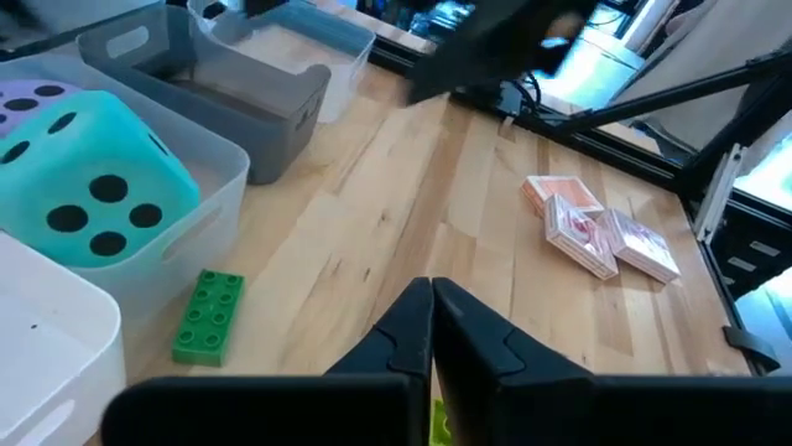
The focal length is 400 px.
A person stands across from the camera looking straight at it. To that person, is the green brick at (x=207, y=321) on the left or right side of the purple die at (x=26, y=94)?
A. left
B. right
A
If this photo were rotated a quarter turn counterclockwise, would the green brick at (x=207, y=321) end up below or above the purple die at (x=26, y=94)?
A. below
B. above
B
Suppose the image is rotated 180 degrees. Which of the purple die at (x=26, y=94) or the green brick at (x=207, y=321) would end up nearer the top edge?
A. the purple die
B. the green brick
B
